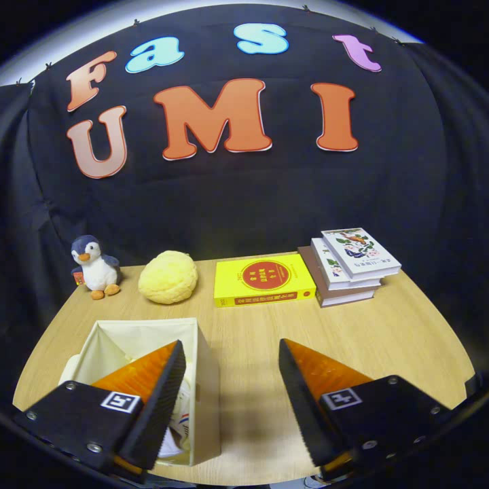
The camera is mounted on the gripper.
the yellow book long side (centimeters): 25.4
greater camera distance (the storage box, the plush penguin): plush penguin
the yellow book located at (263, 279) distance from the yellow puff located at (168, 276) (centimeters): 24.2
